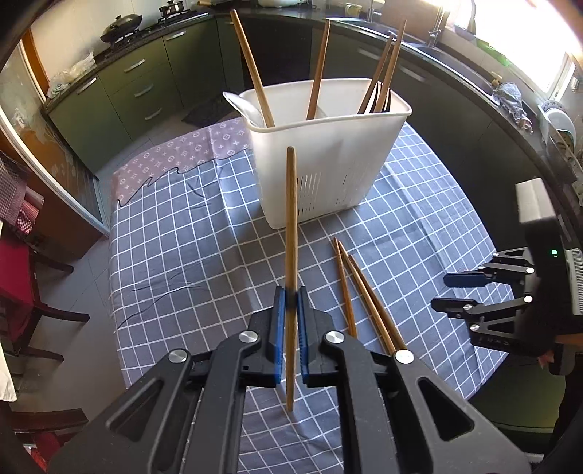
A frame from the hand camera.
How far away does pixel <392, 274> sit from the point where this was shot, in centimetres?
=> It's 25.7 cm away.
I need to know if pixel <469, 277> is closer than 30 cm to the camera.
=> Yes.
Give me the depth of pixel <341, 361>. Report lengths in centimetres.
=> Looks like 6.9 cm.
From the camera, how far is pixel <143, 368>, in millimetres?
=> Depth: 200 mm.
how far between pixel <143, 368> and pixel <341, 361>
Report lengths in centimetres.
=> approx 26.6 cm
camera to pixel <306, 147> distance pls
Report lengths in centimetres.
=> Around 15.9 cm.
